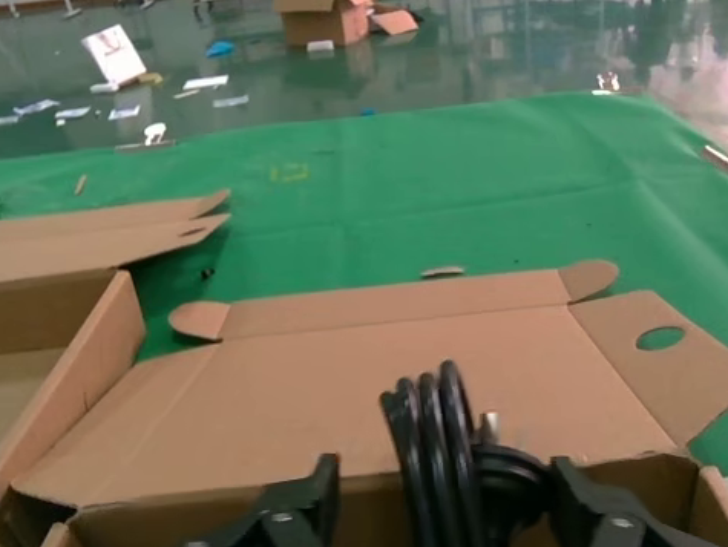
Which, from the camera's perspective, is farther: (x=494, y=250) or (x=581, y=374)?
(x=494, y=250)

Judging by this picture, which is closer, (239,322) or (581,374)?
(581,374)

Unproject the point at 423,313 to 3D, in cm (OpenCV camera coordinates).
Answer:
(4.1, 2.6, 40.3)

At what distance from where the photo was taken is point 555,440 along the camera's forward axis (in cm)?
24.4

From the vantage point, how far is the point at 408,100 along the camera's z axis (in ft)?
10.241

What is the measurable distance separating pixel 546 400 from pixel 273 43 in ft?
14.933

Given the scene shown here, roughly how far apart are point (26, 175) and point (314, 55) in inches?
140.09

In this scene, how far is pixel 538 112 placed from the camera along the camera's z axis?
70.3 centimetres

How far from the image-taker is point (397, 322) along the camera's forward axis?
1.309 ft

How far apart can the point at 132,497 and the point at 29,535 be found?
6.3 centimetres

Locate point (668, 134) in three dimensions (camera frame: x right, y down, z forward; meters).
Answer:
(0.323, -0.148, 0.605)

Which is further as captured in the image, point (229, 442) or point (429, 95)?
point (429, 95)

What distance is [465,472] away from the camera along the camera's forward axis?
152 millimetres

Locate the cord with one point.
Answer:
(437,449)

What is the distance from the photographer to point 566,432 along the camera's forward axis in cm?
24.7

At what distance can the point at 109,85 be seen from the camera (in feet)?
12.318

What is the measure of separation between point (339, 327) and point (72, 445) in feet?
0.546

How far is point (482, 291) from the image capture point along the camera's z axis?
1.364 feet
